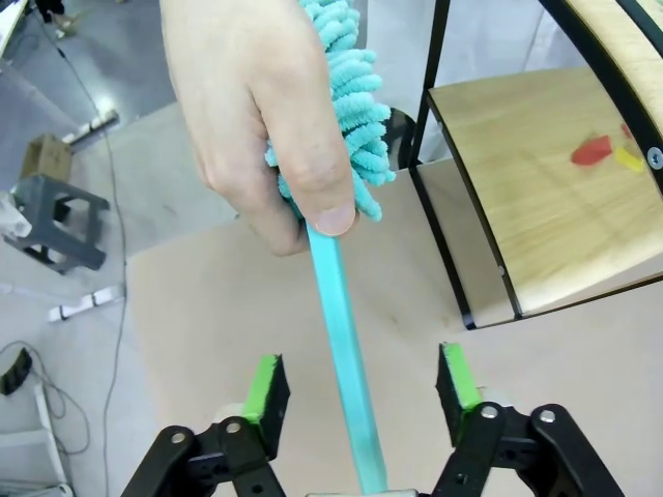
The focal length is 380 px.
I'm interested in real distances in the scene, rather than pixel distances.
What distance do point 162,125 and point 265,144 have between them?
181.2 cm

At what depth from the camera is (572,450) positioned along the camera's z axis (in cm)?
7.3

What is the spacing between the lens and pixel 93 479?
1204 mm

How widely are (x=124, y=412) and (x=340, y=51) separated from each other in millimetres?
1611

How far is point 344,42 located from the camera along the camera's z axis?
136 millimetres

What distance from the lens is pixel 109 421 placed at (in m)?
1.277

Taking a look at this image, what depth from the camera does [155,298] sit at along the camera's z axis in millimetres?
446

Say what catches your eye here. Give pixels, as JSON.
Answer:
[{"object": "stool", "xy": [52, 217]}]

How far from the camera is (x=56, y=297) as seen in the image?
1.369 m

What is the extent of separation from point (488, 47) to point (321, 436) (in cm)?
53.9

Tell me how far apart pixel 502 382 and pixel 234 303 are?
325 millimetres

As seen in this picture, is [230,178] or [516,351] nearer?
[230,178]

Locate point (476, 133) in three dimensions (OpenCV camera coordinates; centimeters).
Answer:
(11.5, -10.0, 28.2)

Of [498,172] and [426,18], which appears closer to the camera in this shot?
[498,172]

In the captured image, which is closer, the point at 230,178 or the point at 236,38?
the point at 236,38

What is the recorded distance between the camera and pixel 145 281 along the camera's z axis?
45.3 centimetres

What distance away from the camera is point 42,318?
56.66 inches

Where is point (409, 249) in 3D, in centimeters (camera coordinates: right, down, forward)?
(8.6, -0.7, 42.8)
